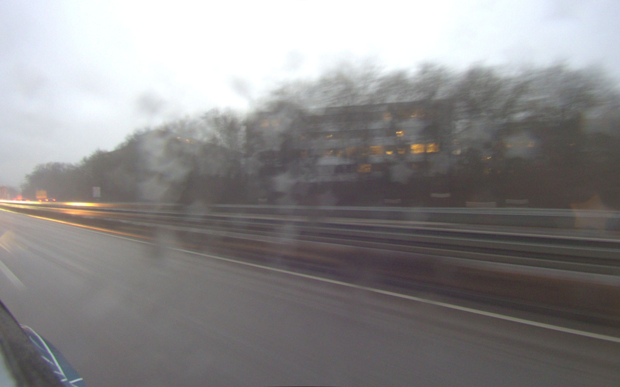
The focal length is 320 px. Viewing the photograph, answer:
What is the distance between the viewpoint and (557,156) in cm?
2673

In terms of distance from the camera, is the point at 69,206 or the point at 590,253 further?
the point at 69,206

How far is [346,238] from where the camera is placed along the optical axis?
22.0 ft

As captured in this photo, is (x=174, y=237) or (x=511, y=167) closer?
(x=174, y=237)

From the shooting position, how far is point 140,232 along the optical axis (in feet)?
41.9

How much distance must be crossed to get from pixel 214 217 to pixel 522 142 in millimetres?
23436

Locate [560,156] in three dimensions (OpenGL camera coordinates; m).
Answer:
(21.11, 2.87, -26.61)

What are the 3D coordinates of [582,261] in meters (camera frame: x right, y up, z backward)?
(3.63, -0.88, -4.22)

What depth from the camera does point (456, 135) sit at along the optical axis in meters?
25.0

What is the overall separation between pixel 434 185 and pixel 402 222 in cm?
2798

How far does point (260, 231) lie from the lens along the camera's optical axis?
8406 mm

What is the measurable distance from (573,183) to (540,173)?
3389 mm

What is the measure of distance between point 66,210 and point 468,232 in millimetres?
26819

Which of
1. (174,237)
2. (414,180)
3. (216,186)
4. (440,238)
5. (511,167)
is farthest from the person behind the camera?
(216,186)

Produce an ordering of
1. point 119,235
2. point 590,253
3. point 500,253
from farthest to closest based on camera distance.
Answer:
point 119,235 > point 500,253 > point 590,253

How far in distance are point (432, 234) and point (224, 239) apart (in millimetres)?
6856

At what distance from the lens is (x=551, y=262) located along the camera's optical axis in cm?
441

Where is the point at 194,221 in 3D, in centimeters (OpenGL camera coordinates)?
(-361, -92, -1050)

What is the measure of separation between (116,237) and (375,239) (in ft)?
35.1

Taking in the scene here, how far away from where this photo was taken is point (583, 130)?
32.5 meters

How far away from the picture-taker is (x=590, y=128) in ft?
95.8

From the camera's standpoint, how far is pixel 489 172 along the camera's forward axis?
28.8 meters
